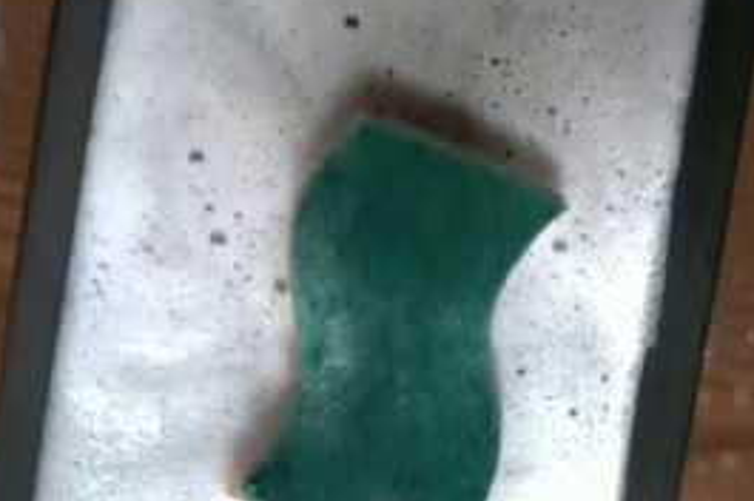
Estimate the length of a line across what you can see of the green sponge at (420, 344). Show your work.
True size ≈ 5.8 cm
Edge pixels: (294, 312), (493, 363)
Size in pixels = √((493 − 294)² + (363 − 312)²) = 205 px
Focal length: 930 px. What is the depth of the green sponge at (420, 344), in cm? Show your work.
Distance from the camera = focal length × true size ÷ size in pixels = 930 × 5.8 ÷ 205 = 26.3 cm
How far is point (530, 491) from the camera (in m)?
0.29
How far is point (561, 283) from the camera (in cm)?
28.8
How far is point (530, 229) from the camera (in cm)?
27.2
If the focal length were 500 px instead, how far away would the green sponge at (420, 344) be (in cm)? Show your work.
Distance from the camera = focal length × true size ÷ size in pixels = 500 × 5.8 ÷ 205 = 14.1 cm
